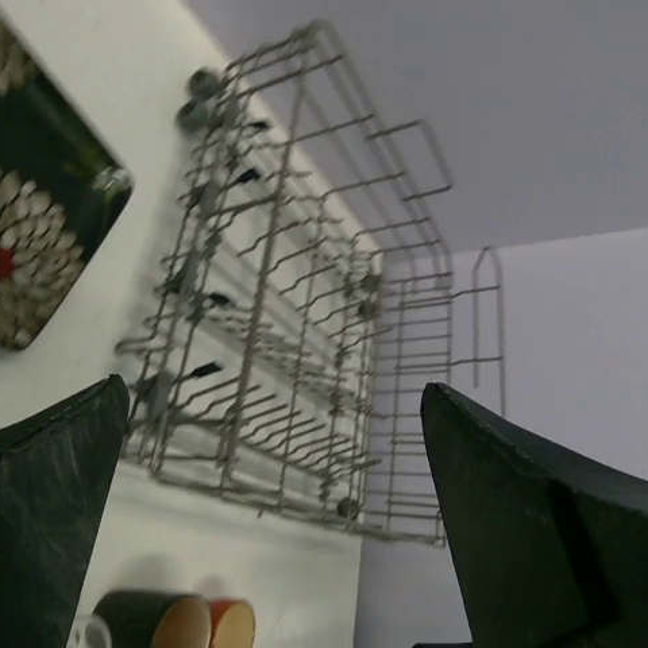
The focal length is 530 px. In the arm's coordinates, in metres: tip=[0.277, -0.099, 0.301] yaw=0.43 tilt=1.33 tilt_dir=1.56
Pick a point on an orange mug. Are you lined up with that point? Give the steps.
Orange mug: pixel (234, 624)
Going straight down, the gripper lands: left of the picture
Gap right in the picture ~ 0.311 m
Gap up in the picture ~ -0.193 m
Picture right, in the arm's axes = (cos(yaw), sin(yaw)) = (cos(0.43), sin(0.43)) = (0.909, 0.417)
Picture up, in the arm's axes = (-sin(yaw), cos(yaw)) = (-0.417, 0.909)
Move = gap right * picture right + gap up * picture up = 0.311 * (0.909, 0.417) + (-0.193) * (-0.417, 0.909) = (0.363, -0.046) m
New position = tip + move = (0.277, -0.099) + (0.363, -0.046) = (0.640, -0.145) m
Distance to move = sqrt(0.363**2 + (-0.046)**2) = 0.366 m
Lined up (within 0.02 m)? 0.366 >= 0.02, so no
